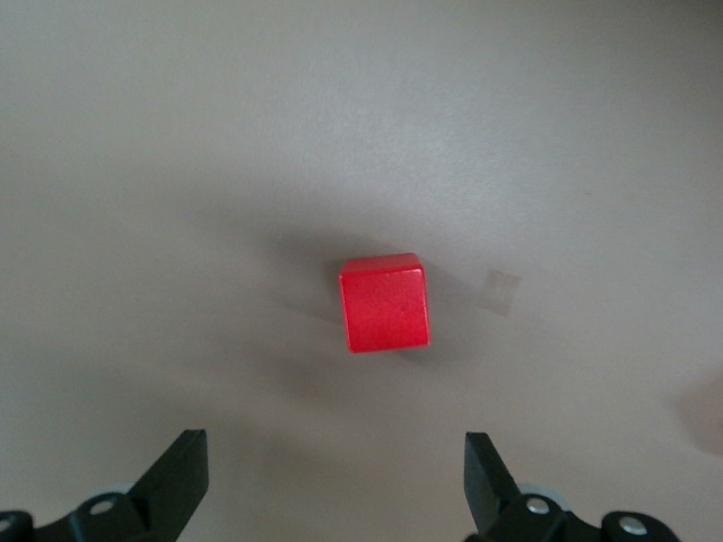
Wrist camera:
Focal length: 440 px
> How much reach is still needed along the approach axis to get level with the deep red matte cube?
9.4 cm.
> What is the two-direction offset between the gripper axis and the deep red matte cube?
Right 2.0 cm, up 4.8 cm.
